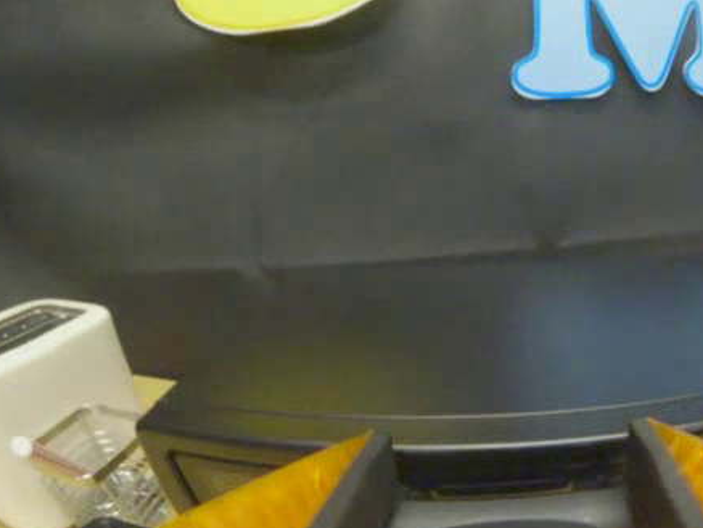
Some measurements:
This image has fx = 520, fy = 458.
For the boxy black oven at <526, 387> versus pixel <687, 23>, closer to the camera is the boxy black oven at <526, 387>.
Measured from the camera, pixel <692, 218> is 19.3 in away.
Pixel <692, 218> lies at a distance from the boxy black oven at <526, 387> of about 17.4 in.
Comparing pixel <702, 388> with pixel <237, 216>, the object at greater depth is pixel <237, 216>.
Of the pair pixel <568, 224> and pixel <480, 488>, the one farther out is pixel <568, 224>.
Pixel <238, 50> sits 21.4 in from the camera.
